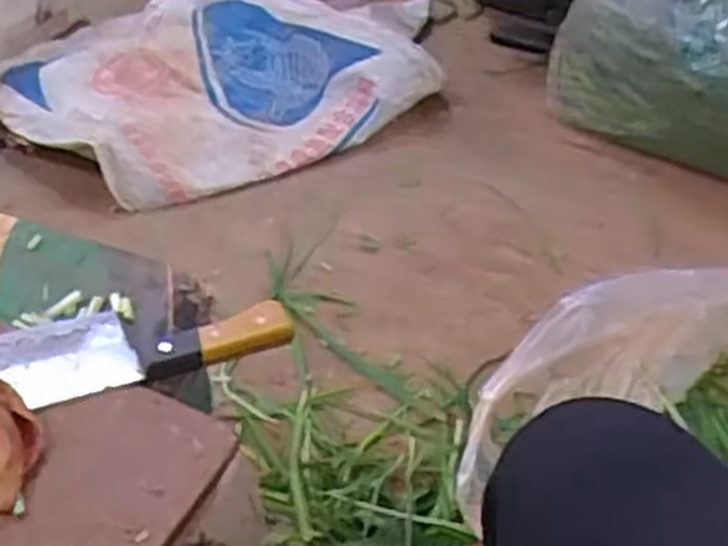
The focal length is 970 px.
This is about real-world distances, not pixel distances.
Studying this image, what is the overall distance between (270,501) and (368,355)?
266 mm

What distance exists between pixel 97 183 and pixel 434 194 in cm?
47.4

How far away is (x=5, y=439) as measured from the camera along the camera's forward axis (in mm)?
502

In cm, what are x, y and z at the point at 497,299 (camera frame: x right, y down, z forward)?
(16.5, 3.2, 124.3)

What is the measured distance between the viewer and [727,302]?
3.009ft

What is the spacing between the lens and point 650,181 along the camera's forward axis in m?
1.408

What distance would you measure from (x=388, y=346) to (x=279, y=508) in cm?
30.5

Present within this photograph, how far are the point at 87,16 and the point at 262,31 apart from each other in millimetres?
379

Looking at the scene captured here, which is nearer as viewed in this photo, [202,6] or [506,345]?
[506,345]

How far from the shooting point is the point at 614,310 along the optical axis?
35.83 inches

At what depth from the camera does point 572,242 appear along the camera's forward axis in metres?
1.326

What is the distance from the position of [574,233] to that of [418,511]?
0.535m

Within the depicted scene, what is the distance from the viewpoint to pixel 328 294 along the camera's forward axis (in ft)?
3.991

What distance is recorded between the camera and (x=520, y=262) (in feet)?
4.239

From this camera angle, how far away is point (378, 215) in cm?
133.7

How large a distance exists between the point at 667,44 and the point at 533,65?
32.9 cm

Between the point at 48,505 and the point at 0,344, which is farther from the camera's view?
the point at 0,344

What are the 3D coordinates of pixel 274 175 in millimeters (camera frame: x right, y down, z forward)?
(-130, -142, 1396)

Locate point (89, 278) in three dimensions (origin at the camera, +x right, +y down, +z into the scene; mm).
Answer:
(-189, 4, 653)

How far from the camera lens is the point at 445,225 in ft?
4.394

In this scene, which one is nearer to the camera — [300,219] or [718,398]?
[718,398]

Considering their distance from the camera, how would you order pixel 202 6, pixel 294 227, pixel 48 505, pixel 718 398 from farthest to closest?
pixel 202 6 → pixel 294 227 → pixel 718 398 → pixel 48 505

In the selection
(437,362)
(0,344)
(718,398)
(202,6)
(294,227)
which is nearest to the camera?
(0,344)
